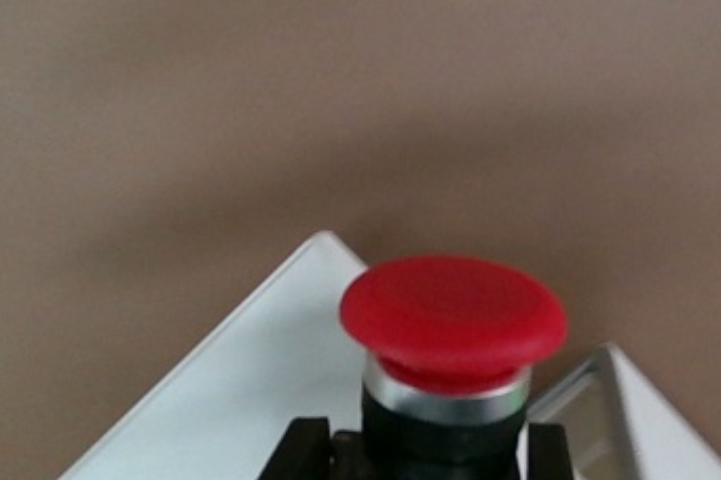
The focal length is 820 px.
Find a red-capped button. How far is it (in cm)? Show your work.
Location: (453, 324)
Edge pixels: (343, 325), (565, 325)
Size in pixels = 565 - 343 = 222 px
Actual size ~ 3.7 cm
Depth = focal length * actual size / size in pixels = 820 * 3.7 / 222 = 13.7 cm
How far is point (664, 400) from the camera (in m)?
0.462
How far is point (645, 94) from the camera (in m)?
0.425
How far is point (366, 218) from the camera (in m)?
0.448
